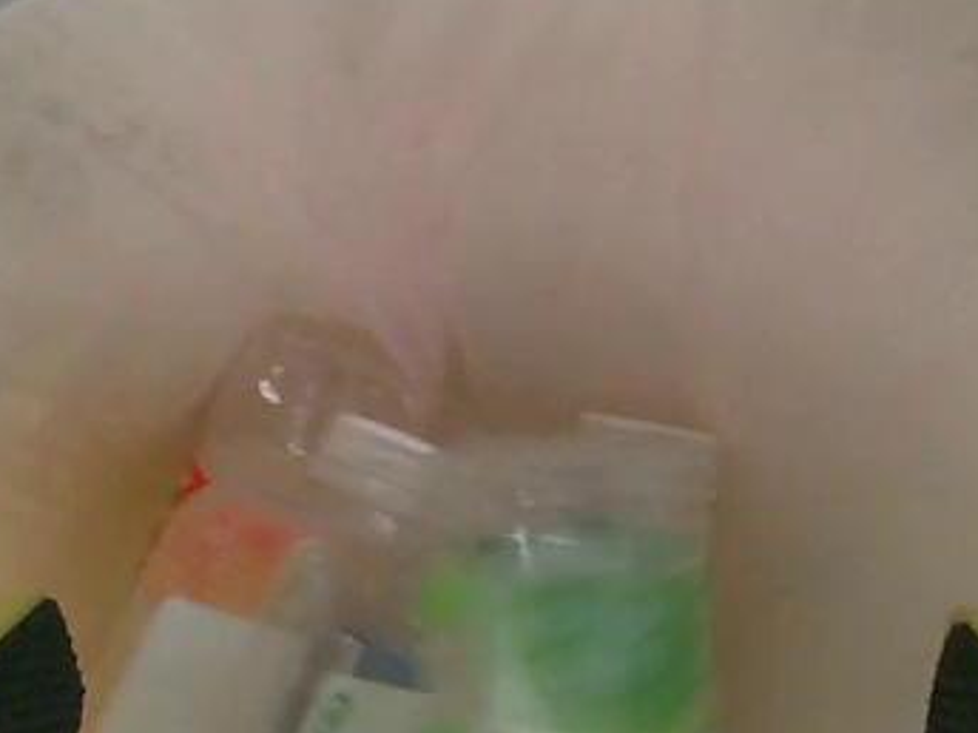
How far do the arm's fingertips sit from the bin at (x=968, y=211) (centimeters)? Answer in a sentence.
The straight-line distance between the gripper tips and the bin at (x=968, y=211) is 11.8 cm.
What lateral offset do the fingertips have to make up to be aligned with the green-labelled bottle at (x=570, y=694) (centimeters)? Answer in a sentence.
The lateral move that lines the hand up with the green-labelled bottle at (x=570, y=694) is 1.4 cm to the right.
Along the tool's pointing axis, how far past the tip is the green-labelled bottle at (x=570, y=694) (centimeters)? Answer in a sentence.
The forward offset of the green-labelled bottle at (x=570, y=694) from the gripper's fingertips along the tool axis is 9.4 cm.
